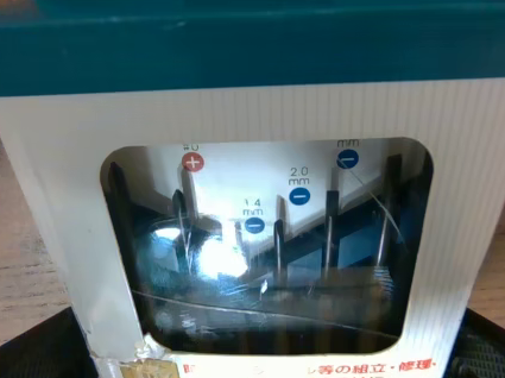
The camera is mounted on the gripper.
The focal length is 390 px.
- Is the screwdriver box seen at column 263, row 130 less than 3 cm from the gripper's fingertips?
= no
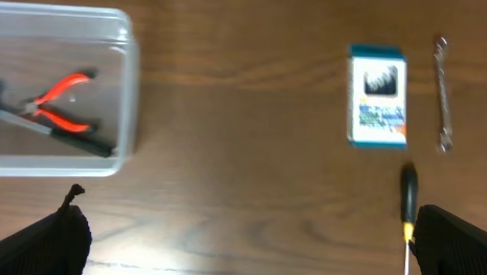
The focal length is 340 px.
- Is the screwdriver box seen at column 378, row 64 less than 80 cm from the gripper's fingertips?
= yes
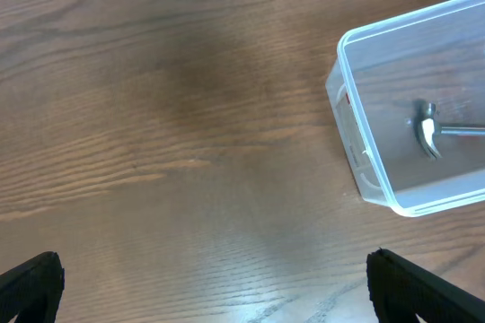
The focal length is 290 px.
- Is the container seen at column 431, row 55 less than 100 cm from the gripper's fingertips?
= yes
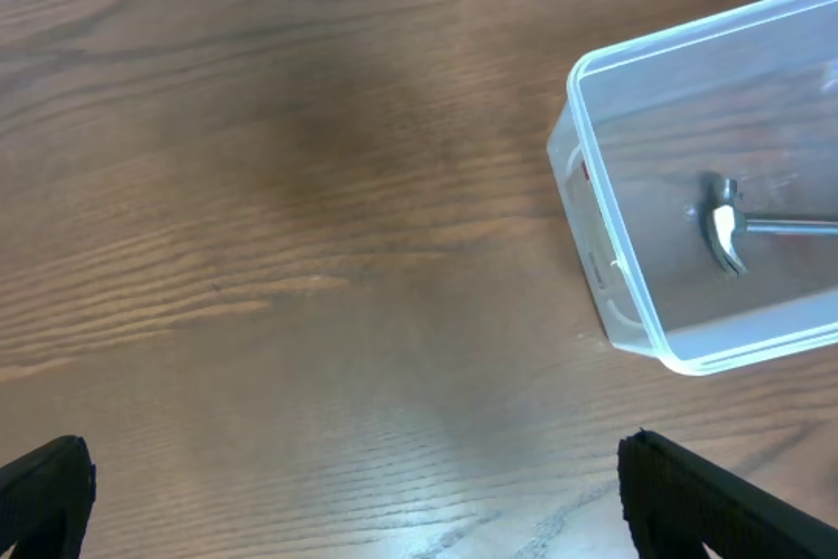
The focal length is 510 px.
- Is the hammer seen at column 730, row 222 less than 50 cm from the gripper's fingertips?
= yes
